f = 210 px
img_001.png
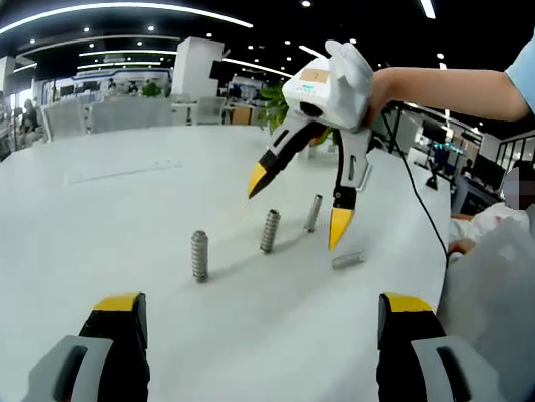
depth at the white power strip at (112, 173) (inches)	16
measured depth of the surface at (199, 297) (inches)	7
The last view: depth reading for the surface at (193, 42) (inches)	158
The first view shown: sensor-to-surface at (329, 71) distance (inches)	6
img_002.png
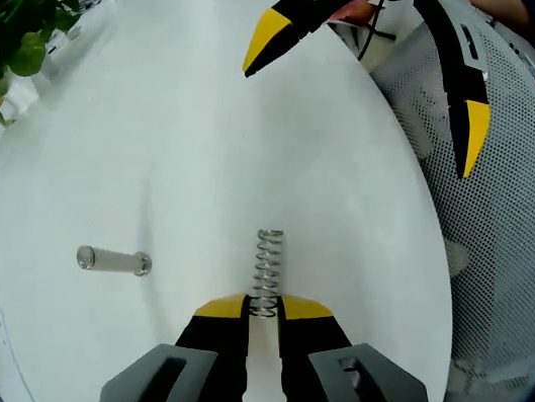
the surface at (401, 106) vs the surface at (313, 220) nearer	surface at (313, 220)
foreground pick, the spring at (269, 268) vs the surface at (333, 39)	spring at (269, 268)
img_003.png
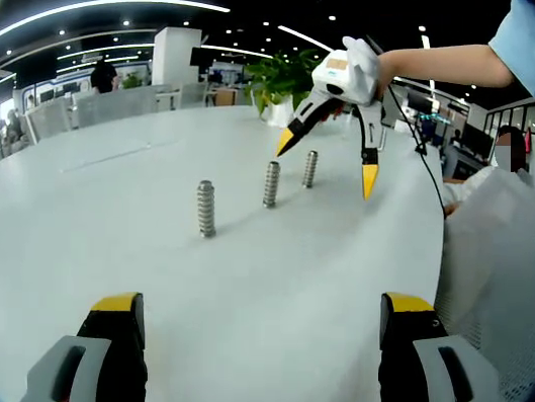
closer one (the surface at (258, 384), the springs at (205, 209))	surface at (258, 384)
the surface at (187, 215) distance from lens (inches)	9
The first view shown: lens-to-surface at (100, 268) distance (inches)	7
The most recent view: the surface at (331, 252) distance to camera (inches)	8
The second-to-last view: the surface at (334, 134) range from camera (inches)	6
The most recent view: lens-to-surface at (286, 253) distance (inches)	8
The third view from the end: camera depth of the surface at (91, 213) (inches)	10
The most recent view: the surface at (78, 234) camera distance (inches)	7
